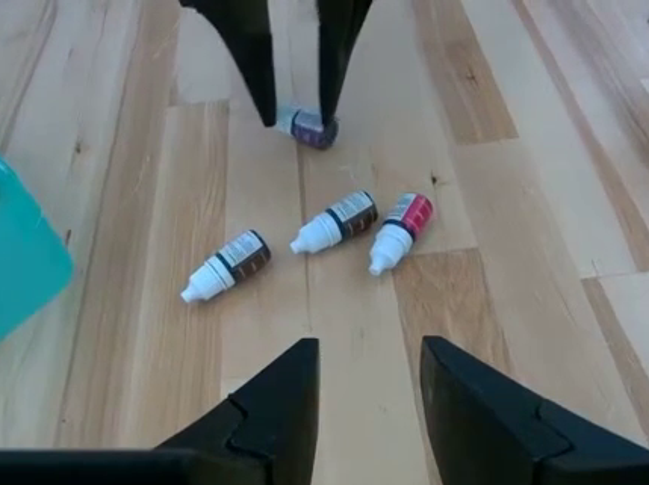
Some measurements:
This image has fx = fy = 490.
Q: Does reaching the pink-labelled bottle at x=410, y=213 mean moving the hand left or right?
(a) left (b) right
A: b
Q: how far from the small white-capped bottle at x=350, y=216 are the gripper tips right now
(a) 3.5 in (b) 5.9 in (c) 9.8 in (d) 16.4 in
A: b
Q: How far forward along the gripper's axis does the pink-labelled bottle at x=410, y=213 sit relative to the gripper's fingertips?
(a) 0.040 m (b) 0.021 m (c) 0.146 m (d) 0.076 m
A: c
